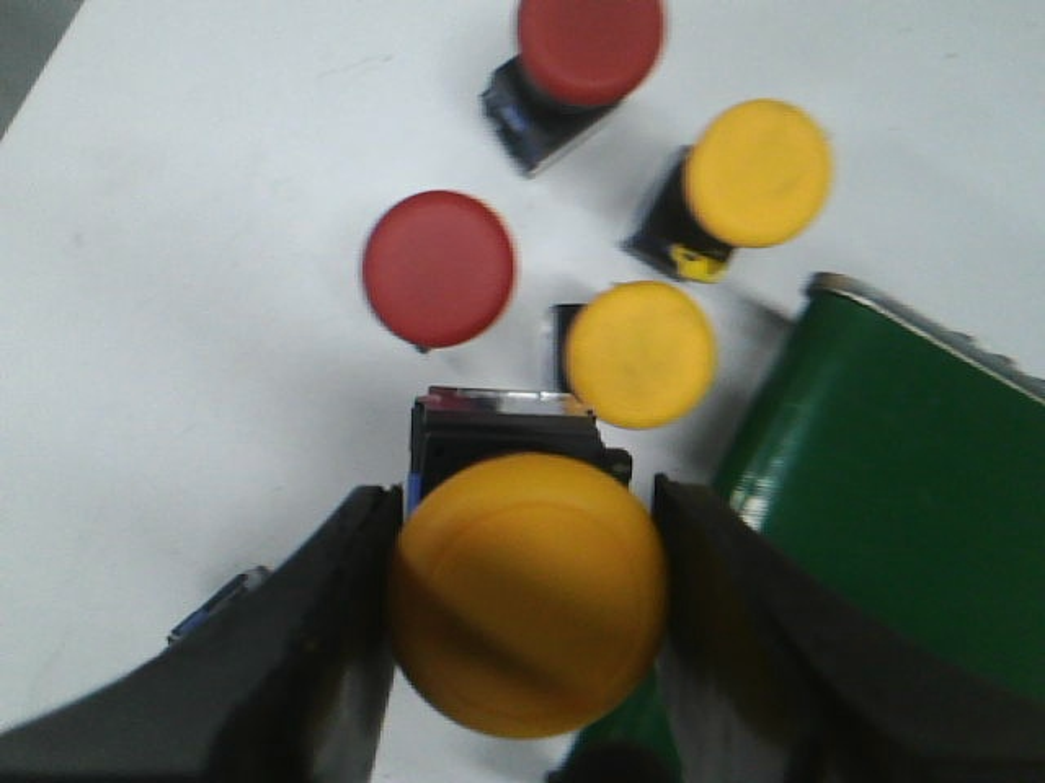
Q1. Quick one: depth of the round yellow button at 528,578? (Unit: centimeters) A rough figure will do. Leave out the unit.
A1. 10

Q2. Quick one: depth of the red button at 436,256? (Unit: centimeters) A rough figure will do. Leave out the unit.
A2. 19

Q3. Looking at the red button at 436,256, how wide is it? (Unit: centimeters) A rough figure will do. Leave out the unit.
A3. 4

Q4. Does a 5 cm opening suffice to grasp the round yellow button at 528,578 across its width? Reply YES or NO.
A4. YES

